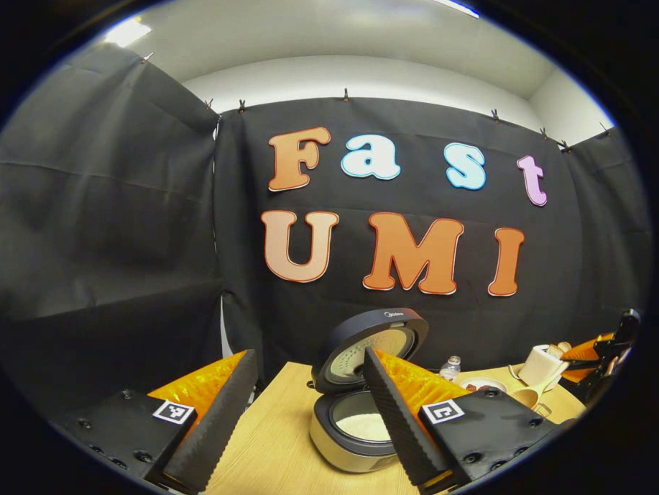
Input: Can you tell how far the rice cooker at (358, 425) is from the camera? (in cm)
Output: 39.7 centimeters
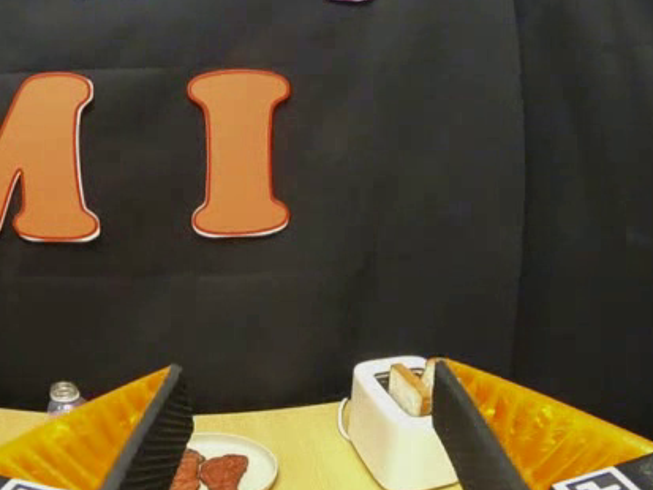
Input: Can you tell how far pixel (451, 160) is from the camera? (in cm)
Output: 93.0 centimeters
